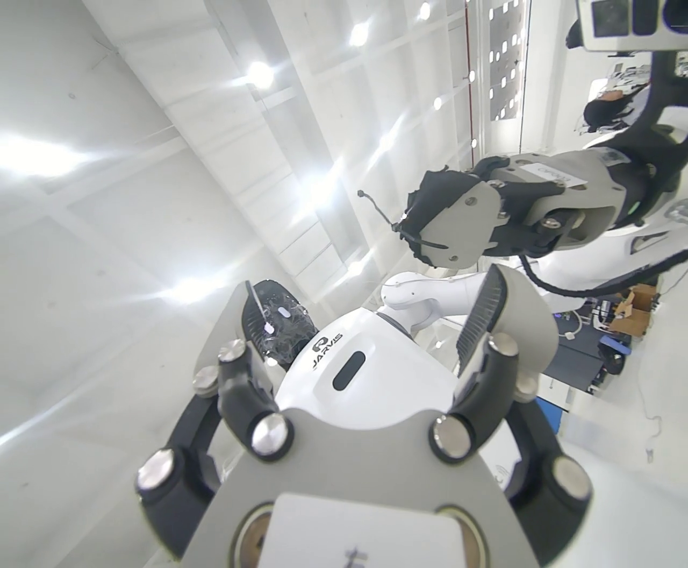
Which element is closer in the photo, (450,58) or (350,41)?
(350,41)

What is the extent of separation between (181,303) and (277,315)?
3.493 metres

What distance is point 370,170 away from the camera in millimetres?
4602

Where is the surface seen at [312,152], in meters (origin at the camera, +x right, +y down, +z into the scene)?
(-0.847, -1.814, 3.829)

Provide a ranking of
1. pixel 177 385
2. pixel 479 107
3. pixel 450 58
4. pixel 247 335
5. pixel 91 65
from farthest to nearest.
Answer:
1. pixel 479 107
2. pixel 450 58
3. pixel 177 385
4. pixel 91 65
5. pixel 247 335

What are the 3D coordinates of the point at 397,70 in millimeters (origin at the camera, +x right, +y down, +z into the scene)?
(591, -3531, 4327)

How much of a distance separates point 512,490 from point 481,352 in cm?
3.4

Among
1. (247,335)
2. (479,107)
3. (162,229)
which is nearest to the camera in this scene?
(247,335)

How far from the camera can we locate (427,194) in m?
0.128

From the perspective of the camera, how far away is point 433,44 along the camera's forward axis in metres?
4.679

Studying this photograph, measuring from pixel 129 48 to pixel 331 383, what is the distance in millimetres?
3617

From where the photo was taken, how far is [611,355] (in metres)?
3.689

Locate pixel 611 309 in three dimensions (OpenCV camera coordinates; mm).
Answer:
(3659, 643, 3551)

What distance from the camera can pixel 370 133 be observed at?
4383 mm

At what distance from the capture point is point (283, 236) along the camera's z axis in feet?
12.543

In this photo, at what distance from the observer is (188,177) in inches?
116.66

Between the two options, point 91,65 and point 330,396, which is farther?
point 91,65

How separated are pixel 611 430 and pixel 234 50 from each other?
6.831 meters

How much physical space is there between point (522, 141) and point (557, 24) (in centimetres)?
206.6

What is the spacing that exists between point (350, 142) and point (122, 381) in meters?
4.692

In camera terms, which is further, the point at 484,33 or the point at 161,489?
the point at 484,33

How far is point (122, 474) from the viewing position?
3028mm

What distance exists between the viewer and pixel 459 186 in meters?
0.121
